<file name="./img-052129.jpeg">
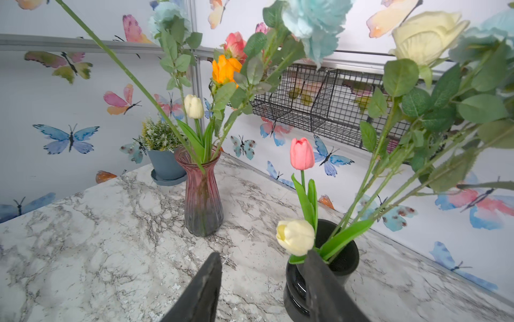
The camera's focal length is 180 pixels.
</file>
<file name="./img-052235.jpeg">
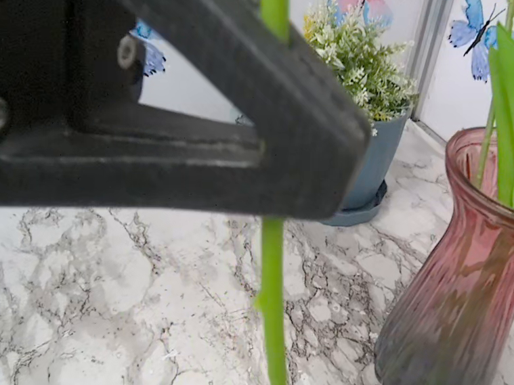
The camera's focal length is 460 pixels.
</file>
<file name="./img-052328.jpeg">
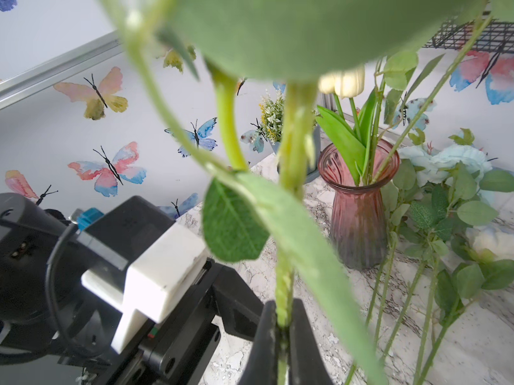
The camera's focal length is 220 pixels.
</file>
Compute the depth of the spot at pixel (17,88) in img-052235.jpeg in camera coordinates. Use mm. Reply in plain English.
Estimated at 77 mm.
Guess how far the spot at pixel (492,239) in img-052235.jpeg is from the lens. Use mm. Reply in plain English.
257 mm.
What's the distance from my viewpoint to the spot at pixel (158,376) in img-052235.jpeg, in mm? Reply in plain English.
Estimated at 389 mm.
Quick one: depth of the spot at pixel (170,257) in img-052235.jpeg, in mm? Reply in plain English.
About 503 mm from the camera.
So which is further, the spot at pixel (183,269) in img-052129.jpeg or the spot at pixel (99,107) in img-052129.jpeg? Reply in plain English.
The spot at pixel (99,107) in img-052129.jpeg, it's more distant.
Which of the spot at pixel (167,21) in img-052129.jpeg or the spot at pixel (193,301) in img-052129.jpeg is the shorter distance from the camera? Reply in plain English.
That would be the spot at pixel (193,301) in img-052129.jpeg.
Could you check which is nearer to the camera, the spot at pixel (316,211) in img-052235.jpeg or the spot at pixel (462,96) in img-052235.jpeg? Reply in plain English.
Looks like the spot at pixel (316,211) in img-052235.jpeg.
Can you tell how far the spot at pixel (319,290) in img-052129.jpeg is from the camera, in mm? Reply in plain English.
I'd say 74 mm.
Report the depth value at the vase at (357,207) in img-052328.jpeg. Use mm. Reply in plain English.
The vase at (357,207) in img-052328.jpeg sits about 286 mm away.
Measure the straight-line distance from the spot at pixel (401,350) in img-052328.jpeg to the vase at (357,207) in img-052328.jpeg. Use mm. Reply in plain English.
approx 210 mm
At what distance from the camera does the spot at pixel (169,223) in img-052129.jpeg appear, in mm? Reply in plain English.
Maybe 506 mm.
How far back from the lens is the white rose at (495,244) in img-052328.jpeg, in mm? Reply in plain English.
I'd say 288 mm.
